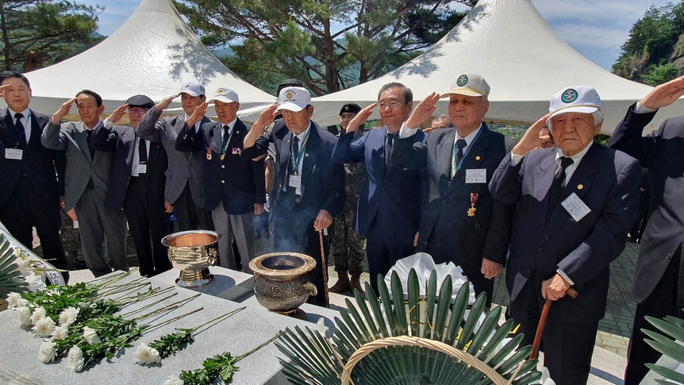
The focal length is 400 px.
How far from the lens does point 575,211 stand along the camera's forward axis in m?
2.18

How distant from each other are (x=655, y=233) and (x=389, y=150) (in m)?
1.91

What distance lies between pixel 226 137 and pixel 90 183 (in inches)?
69.7

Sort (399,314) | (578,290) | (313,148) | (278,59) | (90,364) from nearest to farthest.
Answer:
1. (399,314)
2. (90,364)
3. (578,290)
4. (313,148)
5. (278,59)

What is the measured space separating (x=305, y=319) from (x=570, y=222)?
1.70 metres

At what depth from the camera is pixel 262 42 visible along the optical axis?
39.9 feet

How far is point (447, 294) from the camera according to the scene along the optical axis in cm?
89

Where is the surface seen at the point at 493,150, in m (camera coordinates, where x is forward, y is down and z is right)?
(2.87, -0.31, 1.11)

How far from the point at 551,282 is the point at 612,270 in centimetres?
488

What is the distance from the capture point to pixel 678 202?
2155 millimetres

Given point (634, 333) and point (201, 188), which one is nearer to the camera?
point (634, 333)

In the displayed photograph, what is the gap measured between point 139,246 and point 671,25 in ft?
150

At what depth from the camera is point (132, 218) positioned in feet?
15.9

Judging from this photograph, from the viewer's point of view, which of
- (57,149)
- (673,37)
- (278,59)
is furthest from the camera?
(673,37)

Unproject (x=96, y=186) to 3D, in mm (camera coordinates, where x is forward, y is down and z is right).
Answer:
(4746, -72, -2811)

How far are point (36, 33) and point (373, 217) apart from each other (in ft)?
64.2

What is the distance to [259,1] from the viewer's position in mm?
10859

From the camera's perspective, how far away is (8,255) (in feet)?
8.01

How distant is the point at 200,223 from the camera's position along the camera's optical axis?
4746mm

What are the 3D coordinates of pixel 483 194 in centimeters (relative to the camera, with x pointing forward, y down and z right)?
(286, 1, 103)

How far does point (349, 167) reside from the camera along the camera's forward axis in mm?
5545

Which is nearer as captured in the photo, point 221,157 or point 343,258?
point 221,157

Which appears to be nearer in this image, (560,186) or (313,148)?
(560,186)
